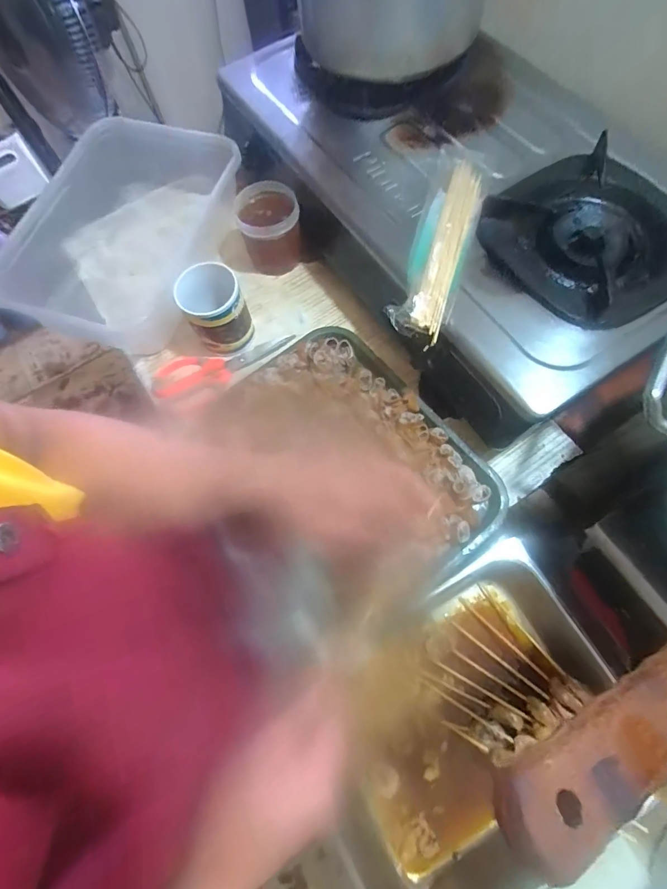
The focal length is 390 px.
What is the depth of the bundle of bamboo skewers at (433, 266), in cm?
43.9
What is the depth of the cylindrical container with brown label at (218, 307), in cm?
52.9
